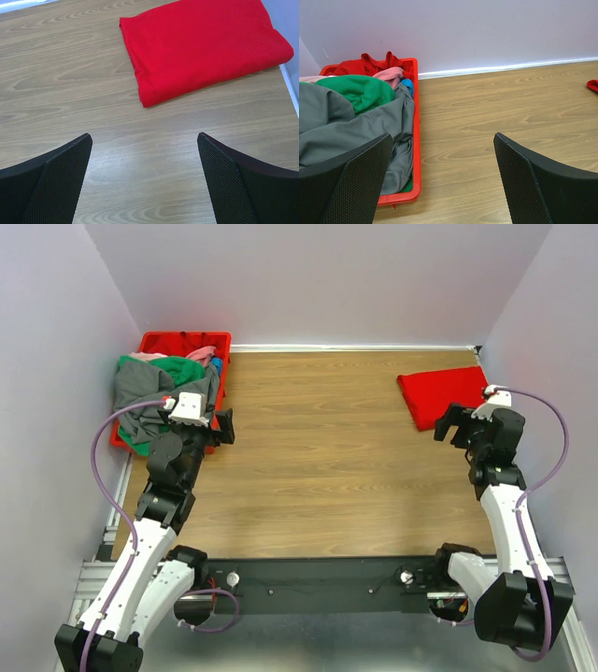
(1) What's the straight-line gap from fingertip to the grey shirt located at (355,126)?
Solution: Around 25.5 cm to the grey shirt located at (355,126).
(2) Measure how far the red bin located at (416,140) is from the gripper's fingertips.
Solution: Looks like 24.5 cm.
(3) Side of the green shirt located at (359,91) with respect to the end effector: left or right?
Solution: Going by the photo, left.
